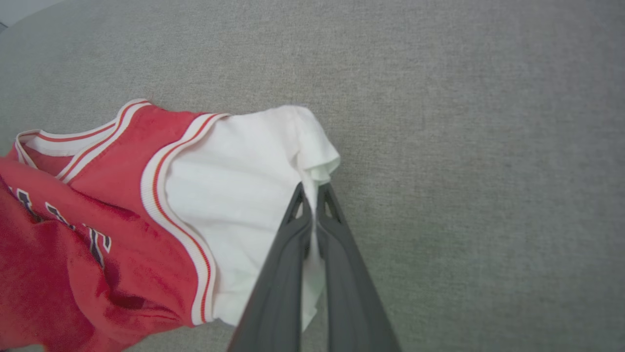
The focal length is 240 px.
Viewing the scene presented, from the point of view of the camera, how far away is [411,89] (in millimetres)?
157

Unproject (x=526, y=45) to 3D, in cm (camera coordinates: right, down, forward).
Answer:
(14.4, -8.5, 15.2)

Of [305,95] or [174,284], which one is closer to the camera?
[174,284]

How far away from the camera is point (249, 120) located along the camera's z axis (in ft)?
0.471

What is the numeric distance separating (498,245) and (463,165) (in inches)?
1.80

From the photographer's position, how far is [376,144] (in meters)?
0.150

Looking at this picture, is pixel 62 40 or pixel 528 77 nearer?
pixel 528 77

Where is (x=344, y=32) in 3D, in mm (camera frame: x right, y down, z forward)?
(26, -109, 184)

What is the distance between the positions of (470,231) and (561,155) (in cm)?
7.0

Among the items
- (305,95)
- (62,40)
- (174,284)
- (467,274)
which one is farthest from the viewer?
(62,40)

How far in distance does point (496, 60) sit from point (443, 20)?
0.049 meters

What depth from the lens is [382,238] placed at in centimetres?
13.5

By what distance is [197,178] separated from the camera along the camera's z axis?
13.3cm

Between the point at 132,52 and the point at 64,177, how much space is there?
13.9 centimetres

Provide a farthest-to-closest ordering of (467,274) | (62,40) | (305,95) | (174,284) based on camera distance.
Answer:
(62,40) > (305,95) > (174,284) > (467,274)

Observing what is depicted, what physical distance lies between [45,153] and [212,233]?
21.5 centimetres

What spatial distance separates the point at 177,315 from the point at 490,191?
0.637ft

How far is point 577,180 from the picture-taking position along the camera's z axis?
0.123 m

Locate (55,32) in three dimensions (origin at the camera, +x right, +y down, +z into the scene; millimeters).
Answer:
(-361, -199, 313)

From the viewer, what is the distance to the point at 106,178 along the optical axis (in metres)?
0.156

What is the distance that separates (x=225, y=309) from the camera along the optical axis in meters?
0.131

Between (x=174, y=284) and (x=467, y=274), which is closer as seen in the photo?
(x=467, y=274)

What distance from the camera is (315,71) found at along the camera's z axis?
0.177 m
